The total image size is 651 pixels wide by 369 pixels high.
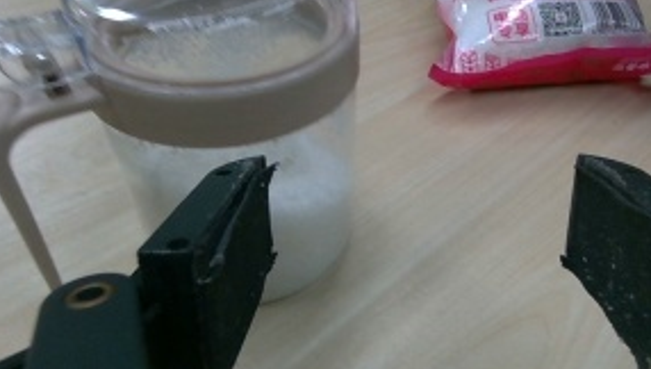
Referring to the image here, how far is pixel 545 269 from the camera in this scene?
192 mm

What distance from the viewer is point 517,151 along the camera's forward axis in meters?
0.242

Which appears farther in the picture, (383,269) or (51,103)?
(383,269)

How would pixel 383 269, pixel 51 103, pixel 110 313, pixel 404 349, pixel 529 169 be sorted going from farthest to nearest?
1. pixel 529 169
2. pixel 383 269
3. pixel 404 349
4. pixel 51 103
5. pixel 110 313

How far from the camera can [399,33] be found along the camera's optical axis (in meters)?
0.332

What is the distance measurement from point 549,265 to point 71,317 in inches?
6.97

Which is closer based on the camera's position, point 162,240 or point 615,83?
point 162,240

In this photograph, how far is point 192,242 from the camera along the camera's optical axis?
0.073 metres

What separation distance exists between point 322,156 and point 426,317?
7.4 centimetres

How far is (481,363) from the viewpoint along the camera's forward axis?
6.54 inches

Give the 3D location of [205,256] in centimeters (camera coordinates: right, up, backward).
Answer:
(-1.7, -1.0, -7.4)

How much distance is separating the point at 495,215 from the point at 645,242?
5.67 inches

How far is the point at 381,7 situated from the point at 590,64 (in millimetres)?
162

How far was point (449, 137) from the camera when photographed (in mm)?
250

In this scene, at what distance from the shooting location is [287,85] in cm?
12.3

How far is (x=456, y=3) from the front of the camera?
284 mm

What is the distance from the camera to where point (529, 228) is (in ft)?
0.680

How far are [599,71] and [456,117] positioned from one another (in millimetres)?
88

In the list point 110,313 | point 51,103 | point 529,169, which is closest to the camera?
point 110,313

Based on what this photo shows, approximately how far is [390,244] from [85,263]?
0.381 ft

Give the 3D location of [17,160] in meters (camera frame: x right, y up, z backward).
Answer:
(-0.138, 0.011, -0.238)

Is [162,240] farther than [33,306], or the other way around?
[33,306]

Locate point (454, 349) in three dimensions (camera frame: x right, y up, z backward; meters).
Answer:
(0.045, -0.057, -0.170)
